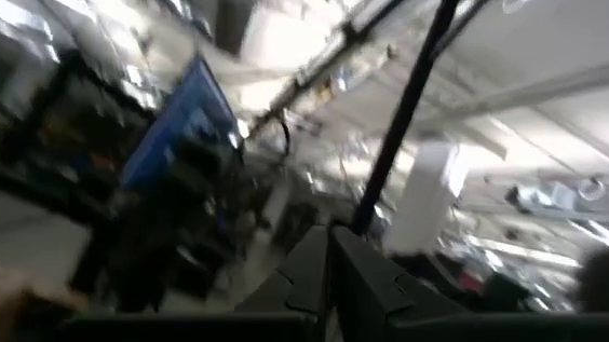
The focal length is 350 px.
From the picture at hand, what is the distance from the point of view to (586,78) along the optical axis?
2.280 metres

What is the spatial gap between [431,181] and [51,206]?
3.304 m

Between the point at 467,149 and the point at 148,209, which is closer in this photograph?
the point at 148,209

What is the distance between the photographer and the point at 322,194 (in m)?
4.735

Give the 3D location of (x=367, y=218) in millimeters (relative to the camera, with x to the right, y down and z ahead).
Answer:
(144, 109, 800)

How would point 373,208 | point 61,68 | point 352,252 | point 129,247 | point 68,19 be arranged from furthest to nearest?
point 68,19
point 61,68
point 373,208
point 129,247
point 352,252

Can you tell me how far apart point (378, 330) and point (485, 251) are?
4.897 metres

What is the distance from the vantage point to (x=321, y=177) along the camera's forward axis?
4.801 m

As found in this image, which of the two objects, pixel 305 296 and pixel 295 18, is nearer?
pixel 305 296

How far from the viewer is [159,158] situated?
1.021 meters

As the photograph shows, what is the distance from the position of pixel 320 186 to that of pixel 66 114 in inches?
150.02

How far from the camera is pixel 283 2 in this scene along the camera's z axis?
286.8 cm

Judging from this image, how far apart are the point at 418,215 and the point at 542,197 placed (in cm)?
121.4

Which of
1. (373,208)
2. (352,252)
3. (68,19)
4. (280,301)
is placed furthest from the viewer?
(68,19)

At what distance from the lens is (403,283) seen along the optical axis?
0.224ft

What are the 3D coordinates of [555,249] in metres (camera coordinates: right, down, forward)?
(2.739, 0.863, 3.810)

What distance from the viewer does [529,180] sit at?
347.1cm

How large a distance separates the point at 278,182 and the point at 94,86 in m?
3.523

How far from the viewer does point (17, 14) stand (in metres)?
3.641

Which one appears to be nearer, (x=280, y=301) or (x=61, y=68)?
(x=280, y=301)

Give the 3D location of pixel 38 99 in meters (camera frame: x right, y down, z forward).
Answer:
(-0.823, -0.220, 1.061)

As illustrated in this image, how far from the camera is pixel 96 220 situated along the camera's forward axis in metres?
1.029

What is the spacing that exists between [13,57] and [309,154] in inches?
137.79
